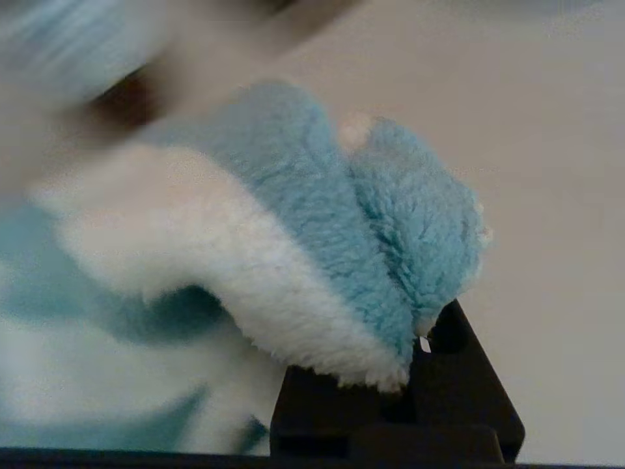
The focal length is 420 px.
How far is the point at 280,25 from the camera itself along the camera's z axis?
0.962 feet

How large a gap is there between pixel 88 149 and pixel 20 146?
4.7 cm

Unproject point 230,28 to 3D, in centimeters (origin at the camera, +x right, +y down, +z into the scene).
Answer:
(-5.7, -14.4, 30.0)

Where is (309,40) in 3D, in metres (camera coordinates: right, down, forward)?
(-0.002, -0.130, 0.285)

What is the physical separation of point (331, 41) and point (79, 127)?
0.172 meters

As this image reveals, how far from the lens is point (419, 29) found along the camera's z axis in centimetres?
28.0

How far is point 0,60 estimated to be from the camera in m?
0.305

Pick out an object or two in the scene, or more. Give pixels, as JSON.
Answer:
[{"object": "cloth", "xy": [282, 260]}]

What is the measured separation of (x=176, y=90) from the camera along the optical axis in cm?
28.2

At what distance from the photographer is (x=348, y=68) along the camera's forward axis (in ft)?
0.896

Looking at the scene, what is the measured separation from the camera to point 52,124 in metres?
0.282

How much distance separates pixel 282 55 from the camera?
11.16 inches

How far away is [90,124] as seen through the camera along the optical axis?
0.278 meters
